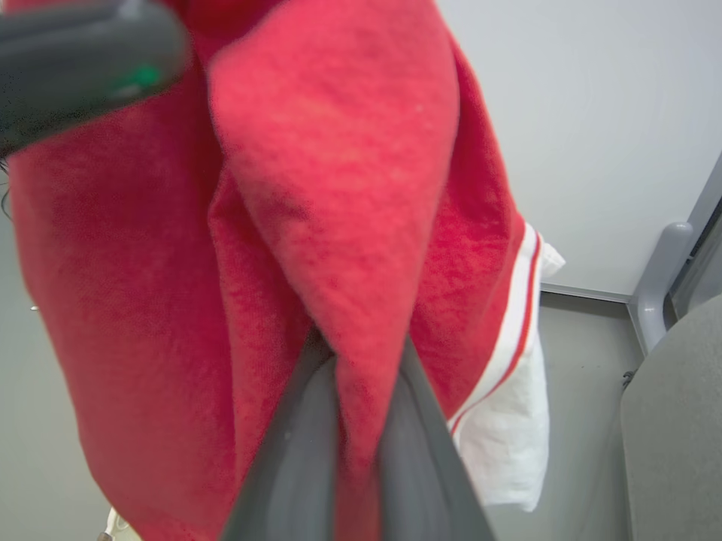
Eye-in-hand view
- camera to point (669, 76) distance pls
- roughly 442 mm
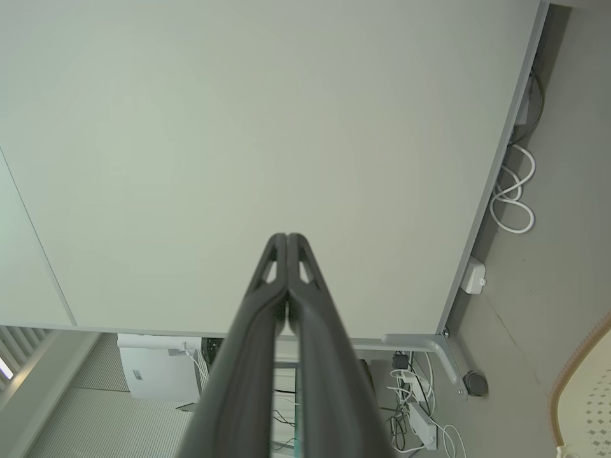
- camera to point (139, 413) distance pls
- roughly 2182 mm
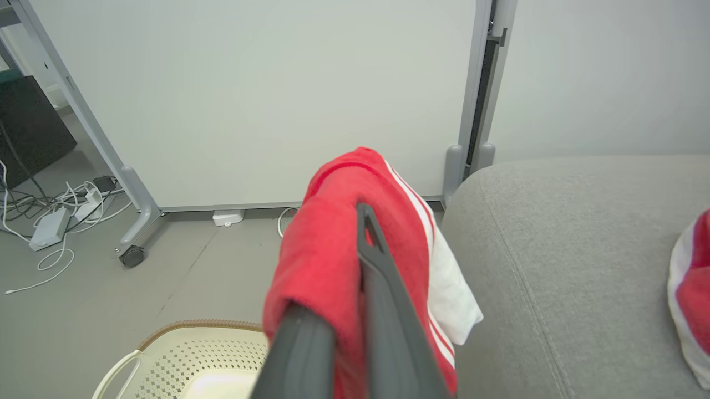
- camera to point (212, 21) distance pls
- roughly 555 mm
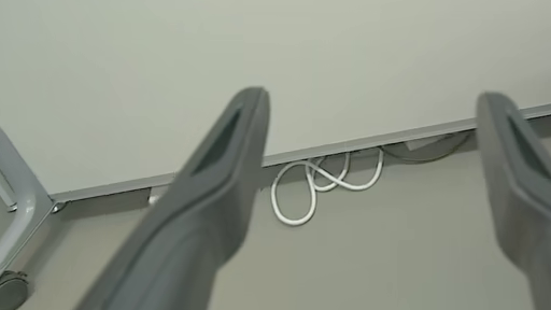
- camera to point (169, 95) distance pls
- roughly 858 mm
